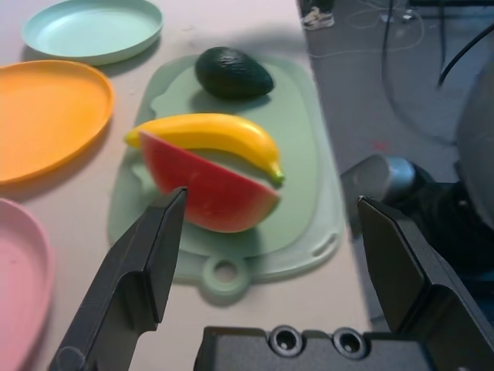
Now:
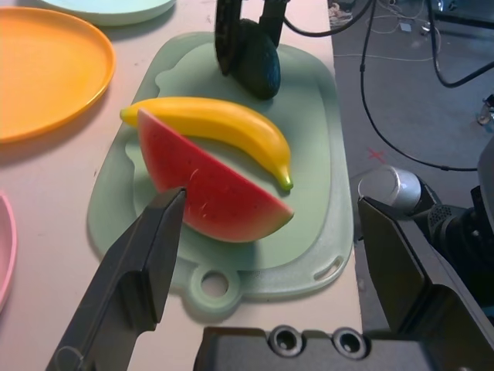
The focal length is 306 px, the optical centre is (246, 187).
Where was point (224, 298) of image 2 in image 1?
[234, 283]
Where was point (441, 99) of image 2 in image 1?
[433, 81]
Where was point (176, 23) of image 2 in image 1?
[163, 52]
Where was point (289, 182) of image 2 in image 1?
[280, 175]
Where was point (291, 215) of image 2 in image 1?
[281, 200]
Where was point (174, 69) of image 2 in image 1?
[166, 93]
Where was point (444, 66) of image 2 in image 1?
[431, 49]
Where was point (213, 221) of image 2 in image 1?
[215, 216]
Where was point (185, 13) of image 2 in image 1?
[170, 42]
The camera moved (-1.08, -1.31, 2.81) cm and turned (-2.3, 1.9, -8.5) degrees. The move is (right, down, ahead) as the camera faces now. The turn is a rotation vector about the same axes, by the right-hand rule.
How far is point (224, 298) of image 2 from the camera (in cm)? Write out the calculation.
In image 1: (234, 283)
Lens distortion: small
With the camera's turn undone = (234, 283) rotated by (2.3, -1.9, 8.5) degrees = (211, 266)
Parallax in y = 266 - 298 = -32 px
Pixels from centre = 266 - 187 = 79 px
Depth = (focal length * move down - pixels from centre * move ahead) / parallax = (306 * (-1.31) - 79 * 2.81) / (-32) = (-400.86 - 221.99) / (-32) = -622.85 / (-32) = 19.5 cm
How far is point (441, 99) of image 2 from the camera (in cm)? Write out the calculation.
In image 1: (433, 81)
Lens distortion: small
With the camera's turn undone = (433, 81) rotated by (2.3, -1.9, 8.5) degrees = (436, 97)
Parallax in x = 436 - 441 = -5 px, too small to triangulate
Estimated depth ~ 178.1 cm
